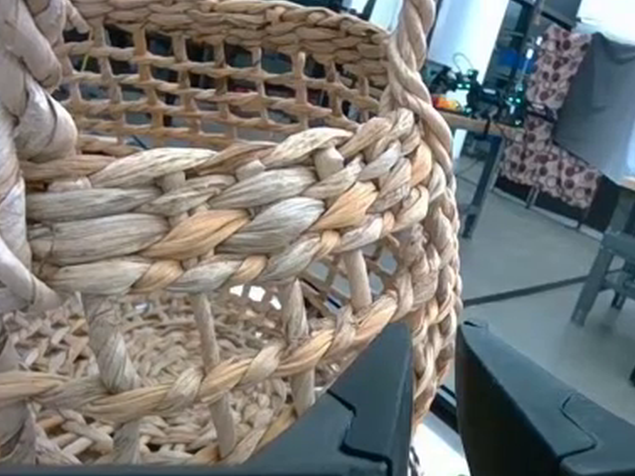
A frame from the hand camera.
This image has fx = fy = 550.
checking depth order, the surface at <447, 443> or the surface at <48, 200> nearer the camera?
The surface at <48, 200>.
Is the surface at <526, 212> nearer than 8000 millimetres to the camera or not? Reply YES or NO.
YES.
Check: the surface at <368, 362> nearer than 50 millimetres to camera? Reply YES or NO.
NO.
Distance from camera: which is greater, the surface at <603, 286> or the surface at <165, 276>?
The surface at <603, 286>.
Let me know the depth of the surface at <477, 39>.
4603 millimetres.
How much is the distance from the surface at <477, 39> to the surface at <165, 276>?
5007 millimetres.
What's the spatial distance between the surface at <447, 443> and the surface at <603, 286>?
2886 millimetres.
